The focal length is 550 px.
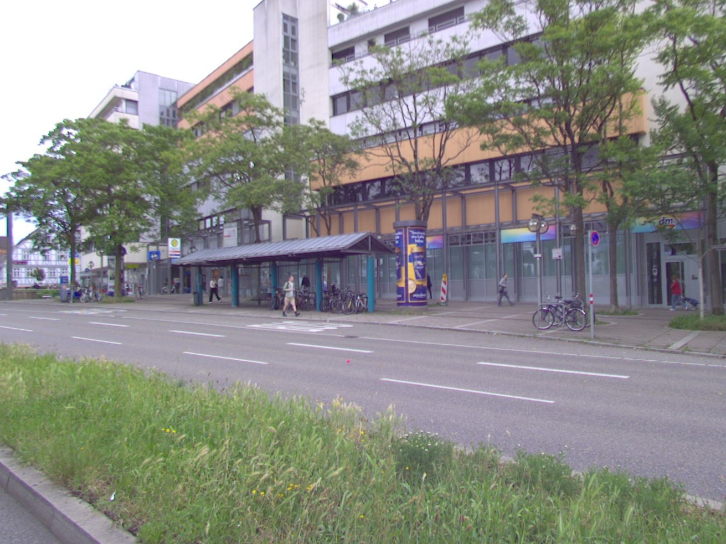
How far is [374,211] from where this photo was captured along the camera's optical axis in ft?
124

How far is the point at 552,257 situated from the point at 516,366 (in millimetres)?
17553

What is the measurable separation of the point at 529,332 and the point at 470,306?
41.0ft

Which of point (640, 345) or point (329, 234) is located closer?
point (640, 345)

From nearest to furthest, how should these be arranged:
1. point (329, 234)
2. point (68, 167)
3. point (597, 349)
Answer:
point (597, 349) < point (329, 234) < point (68, 167)

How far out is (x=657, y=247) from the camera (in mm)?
28439

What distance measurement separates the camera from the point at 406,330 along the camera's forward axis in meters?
19.7

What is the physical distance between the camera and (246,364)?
433 inches

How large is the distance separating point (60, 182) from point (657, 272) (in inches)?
1518

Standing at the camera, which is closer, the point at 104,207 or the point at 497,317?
the point at 497,317

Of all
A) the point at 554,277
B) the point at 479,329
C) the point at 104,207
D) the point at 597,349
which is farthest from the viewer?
the point at 104,207

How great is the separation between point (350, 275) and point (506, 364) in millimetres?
28512

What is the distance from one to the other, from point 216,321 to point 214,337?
8.24m

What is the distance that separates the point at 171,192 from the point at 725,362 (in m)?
36.2

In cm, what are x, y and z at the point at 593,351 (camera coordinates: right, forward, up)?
(573, 1329, -191)

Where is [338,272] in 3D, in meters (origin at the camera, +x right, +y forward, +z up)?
(-1.70, 40.08, 0.01)

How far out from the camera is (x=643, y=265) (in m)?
26.7

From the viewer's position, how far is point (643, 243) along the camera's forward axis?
87.5 ft

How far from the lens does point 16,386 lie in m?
5.99

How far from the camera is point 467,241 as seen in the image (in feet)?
108

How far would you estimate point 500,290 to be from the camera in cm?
2772

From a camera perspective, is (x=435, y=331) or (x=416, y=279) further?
(x=416, y=279)

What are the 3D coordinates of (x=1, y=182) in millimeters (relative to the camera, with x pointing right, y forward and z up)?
(-24778, 40420, 6028)
